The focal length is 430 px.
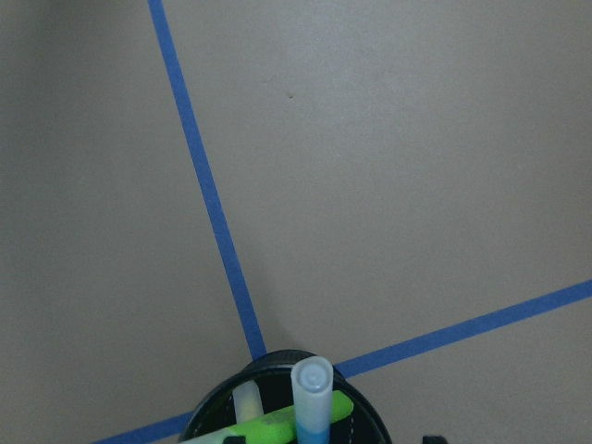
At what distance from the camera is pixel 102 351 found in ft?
0.883

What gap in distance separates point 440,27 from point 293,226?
0.182 meters

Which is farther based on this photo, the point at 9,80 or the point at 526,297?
the point at 9,80

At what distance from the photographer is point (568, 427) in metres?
0.257

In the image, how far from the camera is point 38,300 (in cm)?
27.6

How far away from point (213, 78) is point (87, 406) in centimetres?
23.1

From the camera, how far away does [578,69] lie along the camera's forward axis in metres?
0.303

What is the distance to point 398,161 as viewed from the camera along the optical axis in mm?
291

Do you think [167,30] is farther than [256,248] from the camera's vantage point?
Yes

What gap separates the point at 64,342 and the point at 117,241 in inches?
2.79

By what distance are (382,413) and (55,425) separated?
20.0cm

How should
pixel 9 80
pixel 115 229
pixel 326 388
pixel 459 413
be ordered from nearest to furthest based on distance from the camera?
pixel 326 388
pixel 459 413
pixel 115 229
pixel 9 80

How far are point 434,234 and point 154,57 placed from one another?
23.3 cm

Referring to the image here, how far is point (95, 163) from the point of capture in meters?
0.294

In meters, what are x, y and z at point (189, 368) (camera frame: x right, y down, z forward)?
(-0.067, 0.092, 0.266)

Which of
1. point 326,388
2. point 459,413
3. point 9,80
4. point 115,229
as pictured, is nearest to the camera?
point 326,388

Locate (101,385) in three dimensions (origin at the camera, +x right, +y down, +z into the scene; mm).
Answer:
(-121, 103, 265)

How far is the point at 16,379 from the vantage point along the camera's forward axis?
266 millimetres

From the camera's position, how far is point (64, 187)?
0.291 m

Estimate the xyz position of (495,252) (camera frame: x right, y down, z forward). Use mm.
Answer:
(130, 21, 278)

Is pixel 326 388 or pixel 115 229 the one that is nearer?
pixel 326 388

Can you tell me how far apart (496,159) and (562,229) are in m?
0.063

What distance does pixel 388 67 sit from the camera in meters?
0.305
